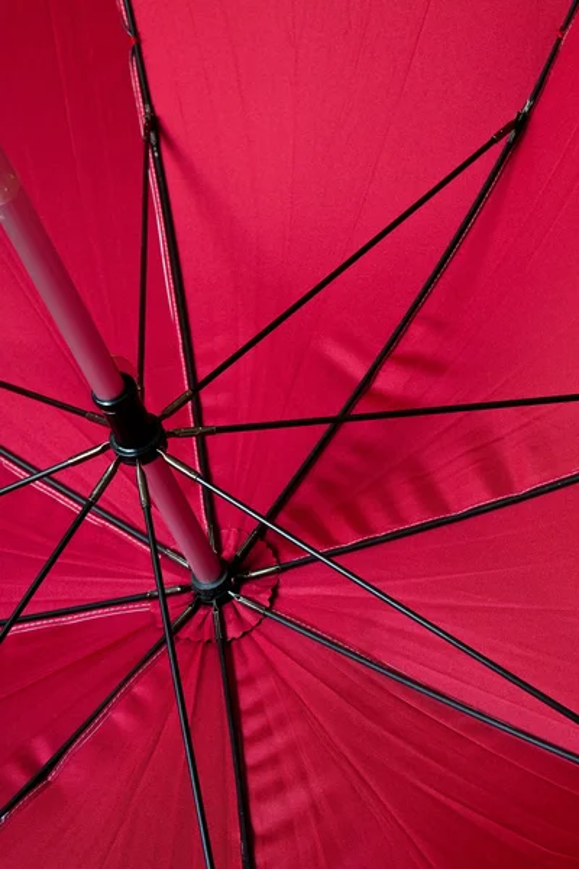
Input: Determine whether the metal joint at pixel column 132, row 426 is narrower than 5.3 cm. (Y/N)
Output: Y
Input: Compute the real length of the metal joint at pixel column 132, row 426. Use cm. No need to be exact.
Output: about 5 cm
